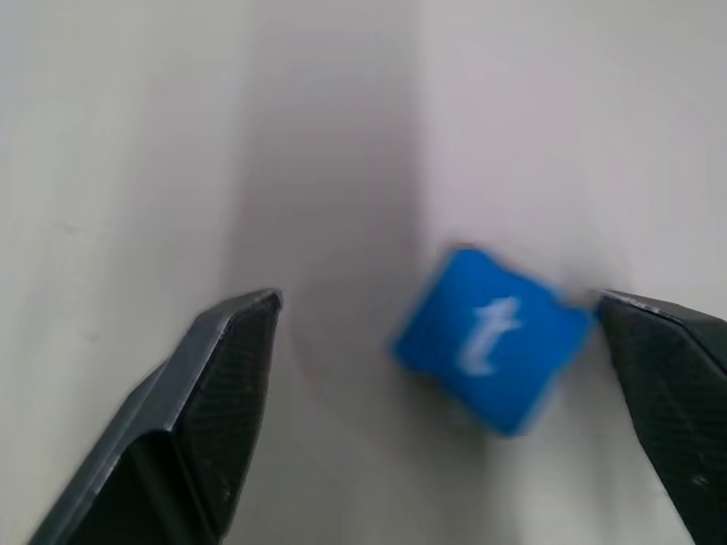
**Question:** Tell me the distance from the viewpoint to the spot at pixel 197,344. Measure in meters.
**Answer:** 0.069 m

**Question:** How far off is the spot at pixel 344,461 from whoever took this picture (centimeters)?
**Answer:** 9.1 cm

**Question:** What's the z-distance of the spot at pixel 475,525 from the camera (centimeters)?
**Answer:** 8.9 cm

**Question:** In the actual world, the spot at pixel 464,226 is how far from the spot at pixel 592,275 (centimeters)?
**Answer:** 3.1 cm

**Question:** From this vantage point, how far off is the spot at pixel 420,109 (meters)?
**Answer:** 0.116 m

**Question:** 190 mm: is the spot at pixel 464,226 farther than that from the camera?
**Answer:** no

